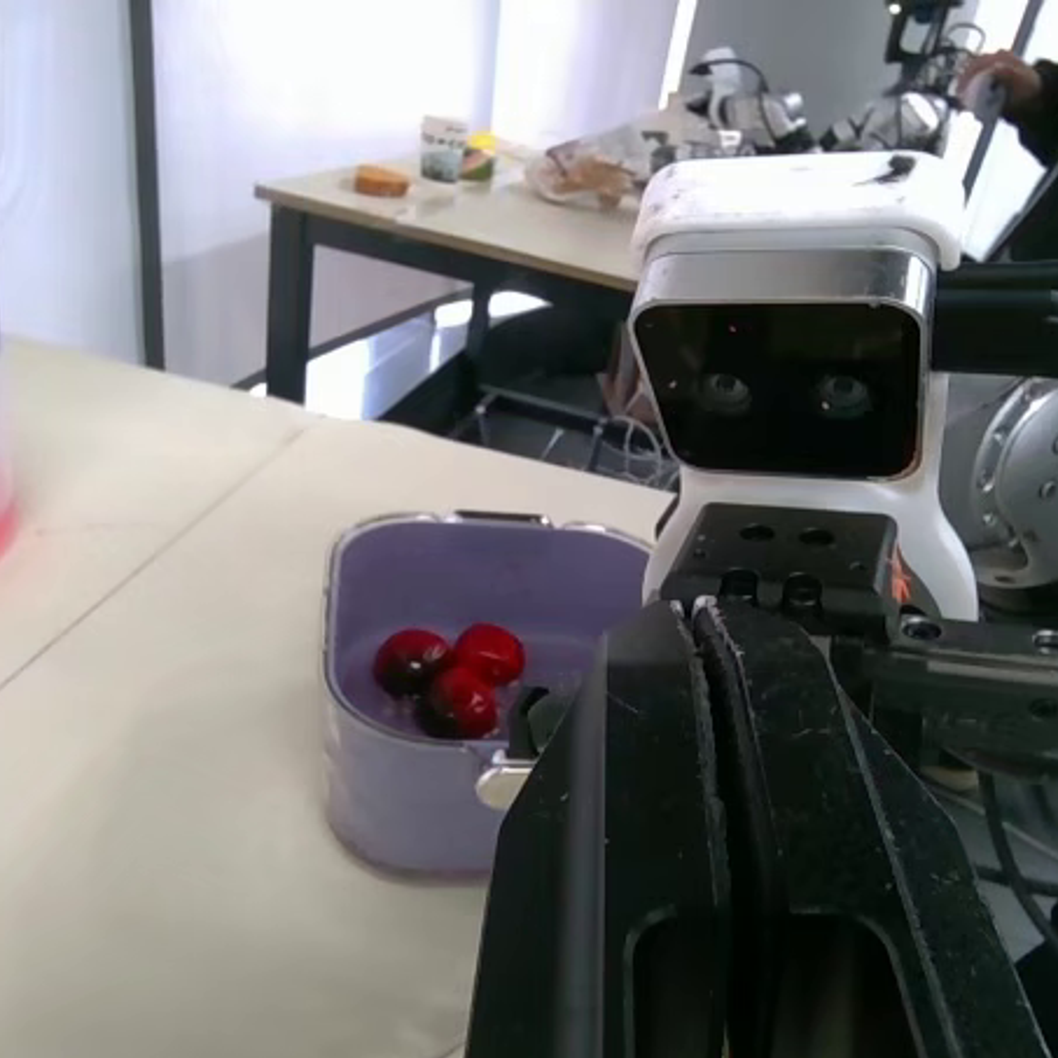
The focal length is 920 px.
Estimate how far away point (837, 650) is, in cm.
13.5
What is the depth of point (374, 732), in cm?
28.7
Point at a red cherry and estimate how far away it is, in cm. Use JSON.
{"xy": [486, 648], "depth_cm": 38.5}
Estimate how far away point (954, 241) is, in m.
0.123
